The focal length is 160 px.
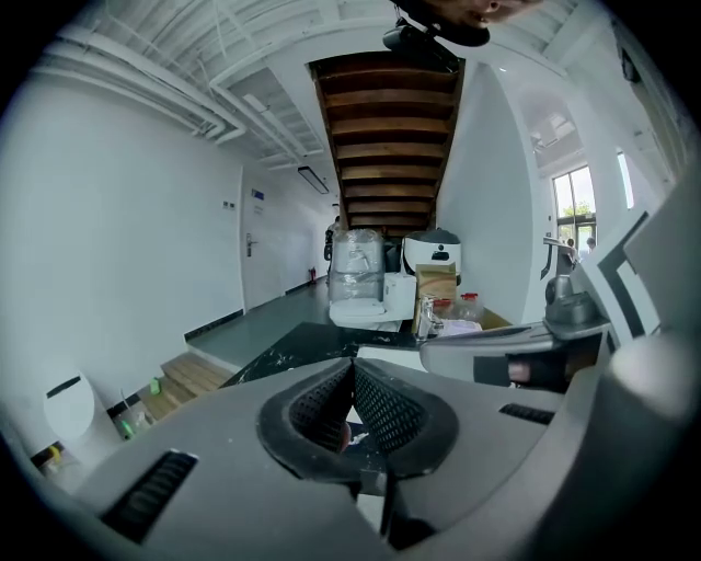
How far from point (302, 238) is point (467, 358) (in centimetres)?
421.6

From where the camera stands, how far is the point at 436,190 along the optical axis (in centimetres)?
192.1

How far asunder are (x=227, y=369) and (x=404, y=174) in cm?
287.1

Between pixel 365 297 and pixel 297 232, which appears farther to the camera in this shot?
pixel 297 232

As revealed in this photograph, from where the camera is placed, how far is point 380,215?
2.670 metres

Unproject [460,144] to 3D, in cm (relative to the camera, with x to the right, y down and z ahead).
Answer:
(123.3, -151.6, 134.3)

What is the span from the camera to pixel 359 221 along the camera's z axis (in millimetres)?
2733

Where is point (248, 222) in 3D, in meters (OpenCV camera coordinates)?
(-1.557, -0.850, 2.212)

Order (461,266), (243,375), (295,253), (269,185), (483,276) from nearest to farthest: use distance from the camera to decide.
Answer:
(243,375), (483,276), (461,266), (269,185), (295,253)

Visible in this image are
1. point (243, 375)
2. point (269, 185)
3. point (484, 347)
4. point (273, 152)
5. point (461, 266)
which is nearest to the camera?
point (484, 347)

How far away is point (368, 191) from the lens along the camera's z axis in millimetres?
2175

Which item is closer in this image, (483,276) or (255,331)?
(483,276)

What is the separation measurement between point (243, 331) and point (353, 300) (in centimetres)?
141.8

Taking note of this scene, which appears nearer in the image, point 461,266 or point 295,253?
point 461,266

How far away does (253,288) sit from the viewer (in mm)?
2444

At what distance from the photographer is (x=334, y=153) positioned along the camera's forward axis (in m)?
1.645

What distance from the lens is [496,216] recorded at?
99.2cm

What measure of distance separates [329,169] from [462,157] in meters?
2.781

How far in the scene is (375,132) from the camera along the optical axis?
1.403m

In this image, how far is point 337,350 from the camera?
519mm

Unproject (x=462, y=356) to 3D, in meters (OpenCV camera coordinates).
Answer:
(0.078, 0.054, 0.096)

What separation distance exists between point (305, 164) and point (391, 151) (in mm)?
1769

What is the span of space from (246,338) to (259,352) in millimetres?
357
